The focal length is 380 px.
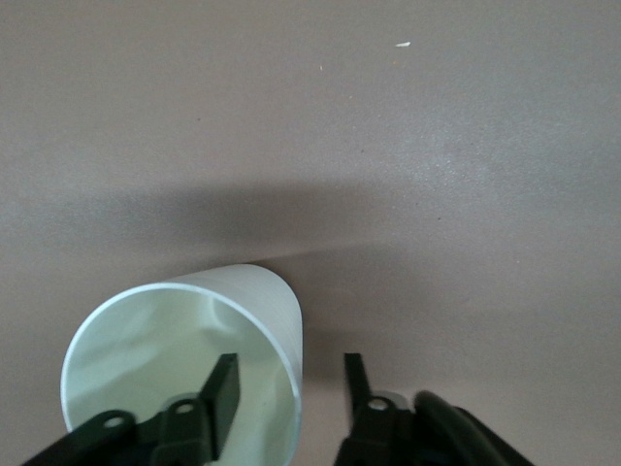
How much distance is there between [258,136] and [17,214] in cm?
13.8

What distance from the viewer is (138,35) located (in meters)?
0.183

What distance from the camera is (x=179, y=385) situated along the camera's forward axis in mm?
166

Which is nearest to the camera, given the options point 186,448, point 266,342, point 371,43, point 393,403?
point 186,448

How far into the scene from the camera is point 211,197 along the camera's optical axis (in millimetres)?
189

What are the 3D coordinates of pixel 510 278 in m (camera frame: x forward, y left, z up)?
(0.180, -0.095, -0.021)

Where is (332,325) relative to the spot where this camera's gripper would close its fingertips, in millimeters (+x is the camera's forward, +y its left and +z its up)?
(27, -21, 13)

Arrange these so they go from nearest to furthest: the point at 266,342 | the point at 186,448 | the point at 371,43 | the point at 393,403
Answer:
the point at 186,448, the point at 393,403, the point at 371,43, the point at 266,342

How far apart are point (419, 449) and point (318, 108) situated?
144 millimetres

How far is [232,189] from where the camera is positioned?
18.7 cm

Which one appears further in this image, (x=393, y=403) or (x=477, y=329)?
(x=477, y=329)

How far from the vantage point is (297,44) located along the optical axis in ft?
0.579

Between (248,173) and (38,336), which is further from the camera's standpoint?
(38,336)

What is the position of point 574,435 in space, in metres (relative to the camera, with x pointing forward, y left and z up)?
(0.185, -0.130, -0.100)

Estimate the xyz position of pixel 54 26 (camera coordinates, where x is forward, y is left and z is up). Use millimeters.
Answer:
(186, 129, 104)

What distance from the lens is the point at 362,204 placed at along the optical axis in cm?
18.2

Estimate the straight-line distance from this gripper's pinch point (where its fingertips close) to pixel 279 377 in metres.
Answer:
0.030

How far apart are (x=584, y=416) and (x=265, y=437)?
159mm

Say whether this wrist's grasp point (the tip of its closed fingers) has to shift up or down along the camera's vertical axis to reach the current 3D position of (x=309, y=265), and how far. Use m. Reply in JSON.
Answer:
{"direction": "up", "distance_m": 0.044}

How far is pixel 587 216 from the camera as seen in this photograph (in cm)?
17.3

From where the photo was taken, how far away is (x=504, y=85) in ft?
0.558

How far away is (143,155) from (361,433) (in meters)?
0.163

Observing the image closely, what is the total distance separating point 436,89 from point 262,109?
3.23 inches

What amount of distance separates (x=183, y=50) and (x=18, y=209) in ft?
0.403

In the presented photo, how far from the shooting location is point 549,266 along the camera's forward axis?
17.7cm

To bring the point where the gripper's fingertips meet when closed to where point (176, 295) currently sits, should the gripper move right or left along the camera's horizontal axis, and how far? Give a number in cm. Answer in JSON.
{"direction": "left", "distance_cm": 5.3}

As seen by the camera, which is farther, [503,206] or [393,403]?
[503,206]
